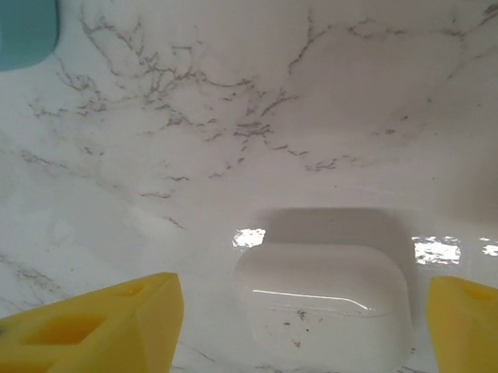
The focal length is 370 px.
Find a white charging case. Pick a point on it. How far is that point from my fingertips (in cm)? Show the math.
Where the fingertips would meet: at (303, 290), depth ≈ 9.3 cm
White charging case: at (326, 307), depth ≈ 9.9 cm
Ahead = object depth - fingertip depth = 9.9 - 9.3 = 0.6 cm
Right of the fingertips ≈ 0.6 cm
Down from the fingertips ≈ 0.7 cm
Distance = √(ahead² + right² + down²) = √(0.6² + 0.6² + 0.7²) = 1.1 cm
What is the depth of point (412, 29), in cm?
9.9
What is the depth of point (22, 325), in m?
0.065
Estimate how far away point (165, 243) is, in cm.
16.1
